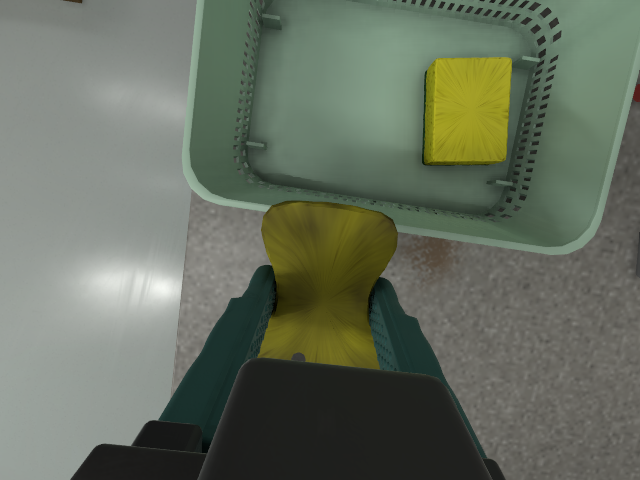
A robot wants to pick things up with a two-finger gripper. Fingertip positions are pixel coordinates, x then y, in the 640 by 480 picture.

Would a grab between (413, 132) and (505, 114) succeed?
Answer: Yes

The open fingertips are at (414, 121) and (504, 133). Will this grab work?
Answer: Yes

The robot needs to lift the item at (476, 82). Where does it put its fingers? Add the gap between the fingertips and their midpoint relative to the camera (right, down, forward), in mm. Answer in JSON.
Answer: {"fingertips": [[413, 126], [497, 164]], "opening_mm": 90, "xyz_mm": [132, -91, 308]}

